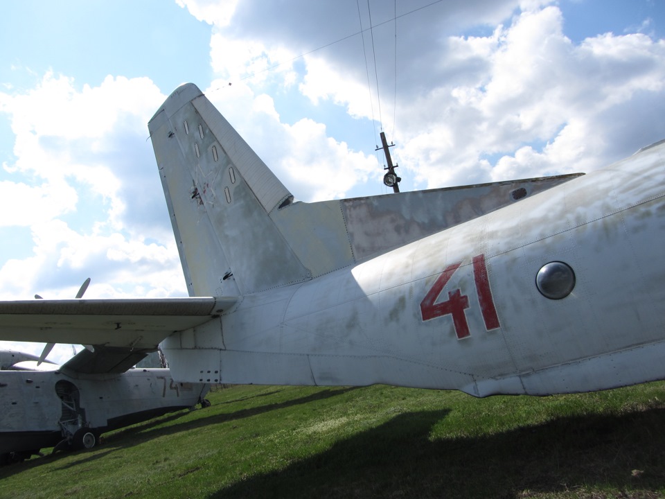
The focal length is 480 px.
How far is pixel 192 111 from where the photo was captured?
379 inches

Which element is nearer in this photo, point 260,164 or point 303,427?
point 260,164

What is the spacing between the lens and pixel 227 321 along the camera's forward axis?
25.1ft

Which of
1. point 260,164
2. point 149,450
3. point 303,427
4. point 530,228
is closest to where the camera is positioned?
point 530,228

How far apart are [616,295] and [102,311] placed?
591 cm

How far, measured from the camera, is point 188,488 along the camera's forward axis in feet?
22.1

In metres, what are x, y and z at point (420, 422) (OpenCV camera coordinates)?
(1.52, 2.97, 8.20)

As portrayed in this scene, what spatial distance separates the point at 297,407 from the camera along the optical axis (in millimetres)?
15578

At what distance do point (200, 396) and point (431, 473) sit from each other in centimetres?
1885

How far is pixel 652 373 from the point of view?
4121 mm

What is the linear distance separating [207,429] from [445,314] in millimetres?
12158

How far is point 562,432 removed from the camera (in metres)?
5.64

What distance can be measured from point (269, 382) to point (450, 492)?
3.13 meters

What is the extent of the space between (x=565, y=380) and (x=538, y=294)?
2.76 feet

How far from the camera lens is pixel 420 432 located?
24.2ft

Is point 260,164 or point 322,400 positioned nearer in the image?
point 260,164

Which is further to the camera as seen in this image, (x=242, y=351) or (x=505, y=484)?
(x=242, y=351)

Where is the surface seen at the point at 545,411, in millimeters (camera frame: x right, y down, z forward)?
(3086, 2344, 6926)

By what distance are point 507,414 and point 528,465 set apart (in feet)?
8.39

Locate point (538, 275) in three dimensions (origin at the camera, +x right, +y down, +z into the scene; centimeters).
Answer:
(202, 25, 468)

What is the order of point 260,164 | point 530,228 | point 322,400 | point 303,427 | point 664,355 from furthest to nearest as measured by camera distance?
point 322,400
point 303,427
point 260,164
point 530,228
point 664,355

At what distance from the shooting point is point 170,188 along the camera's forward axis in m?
10.2

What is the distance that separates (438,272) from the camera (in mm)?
5484
